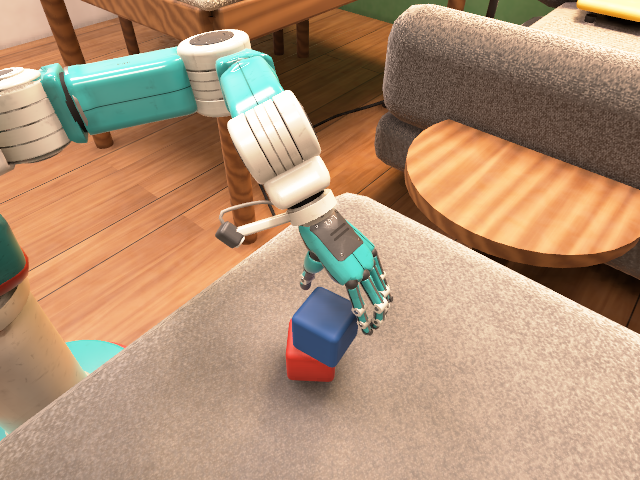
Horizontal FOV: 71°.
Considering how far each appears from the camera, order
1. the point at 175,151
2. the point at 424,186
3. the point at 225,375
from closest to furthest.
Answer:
1. the point at 225,375
2. the point at 424,186
3. the point at 175,151

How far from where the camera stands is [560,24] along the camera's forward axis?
1567mm

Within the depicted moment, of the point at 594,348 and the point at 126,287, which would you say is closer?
the point at 594,348

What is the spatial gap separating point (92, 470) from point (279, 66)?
7.638ft

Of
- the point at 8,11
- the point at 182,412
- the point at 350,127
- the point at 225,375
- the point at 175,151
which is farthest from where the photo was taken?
the point at 8,11

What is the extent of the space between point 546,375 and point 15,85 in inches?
24.49

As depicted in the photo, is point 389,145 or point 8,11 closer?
point 389,145

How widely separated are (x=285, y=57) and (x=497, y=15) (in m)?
1.203

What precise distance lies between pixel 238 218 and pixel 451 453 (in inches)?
41.30

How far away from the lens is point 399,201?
1.610m

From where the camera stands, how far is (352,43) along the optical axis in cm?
268.3

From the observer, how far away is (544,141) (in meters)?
1.037

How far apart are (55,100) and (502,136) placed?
0.964 meters

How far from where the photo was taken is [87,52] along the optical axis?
253.1cm

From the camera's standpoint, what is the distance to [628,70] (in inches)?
35.25

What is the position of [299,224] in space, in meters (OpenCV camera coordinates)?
(-0.017, -0.013, 0.372)

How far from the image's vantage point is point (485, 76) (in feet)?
3.434

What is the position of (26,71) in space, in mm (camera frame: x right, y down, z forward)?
(-305, -175, 466)

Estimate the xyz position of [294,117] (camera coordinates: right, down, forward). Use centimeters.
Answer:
(-1.9, -9.2, 33.8)

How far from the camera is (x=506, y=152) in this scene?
1.058m

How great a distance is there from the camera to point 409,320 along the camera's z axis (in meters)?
0.530

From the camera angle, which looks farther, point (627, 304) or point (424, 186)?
point (627, 304)

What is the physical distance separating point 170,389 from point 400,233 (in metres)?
0.360
